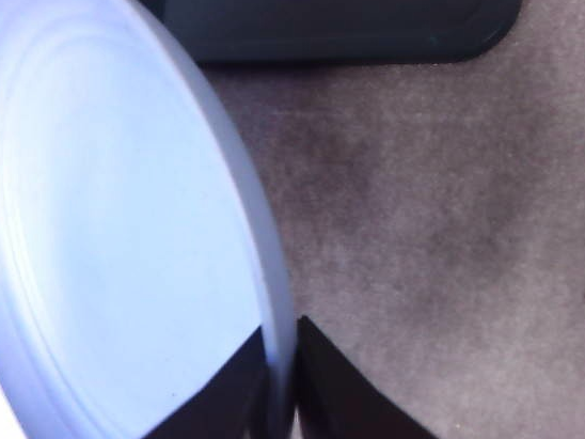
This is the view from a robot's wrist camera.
Is distance camera to the spot at pixel x=48, y=284 smaller than 480 mm? True or false?
true

Give an estimate of the distance between the spot at pixel x=369, y=115 and the spot at pixel x=533, y=358. Measure in millimetres. A rough figure will do. Number only.
120

Please compute the straight-line distance between the spot at pixel x=110, y=96 and the spot at pixel x=551, y=389. Measure in millimetres. A rough figure will do. Number only.
183

Who's closer to the camera, the spot at pixel x=309, y=360 or the spot at pixel x=533, y=358?
spot at pixel x=309, y=360

Estimate the camera's range to the spot at pixel x=551, y=389. Measure in millimetres. A rough figure will do. Number only.
179

Depth to the spot at pixel x=580, y=348, please. Measure in millimetres. A rough figure will do. Number only.
175

